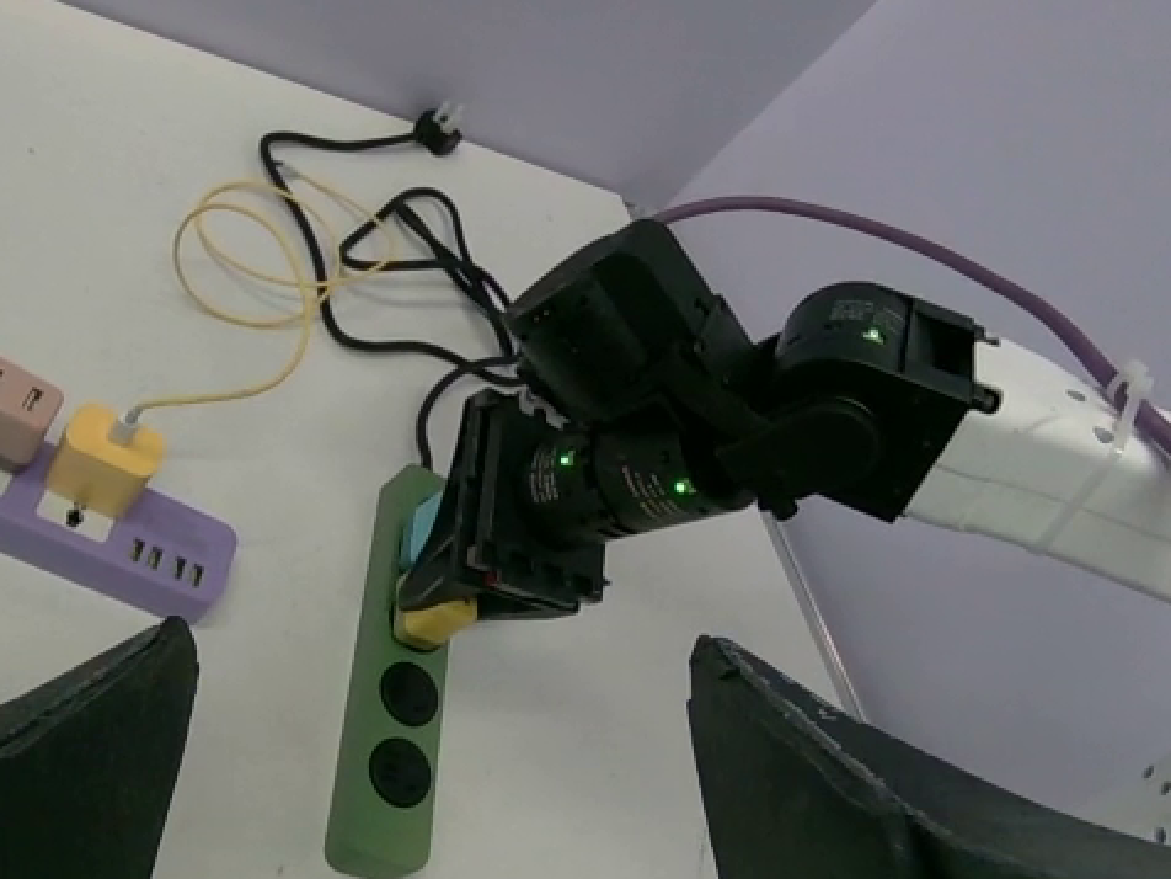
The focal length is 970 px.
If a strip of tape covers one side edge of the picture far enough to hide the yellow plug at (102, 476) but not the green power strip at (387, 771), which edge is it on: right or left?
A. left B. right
A. left
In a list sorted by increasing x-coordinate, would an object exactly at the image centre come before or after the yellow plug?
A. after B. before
A. after
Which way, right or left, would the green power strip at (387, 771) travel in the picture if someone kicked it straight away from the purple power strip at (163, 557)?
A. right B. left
A. right
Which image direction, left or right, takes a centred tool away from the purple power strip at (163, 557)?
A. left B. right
B. right
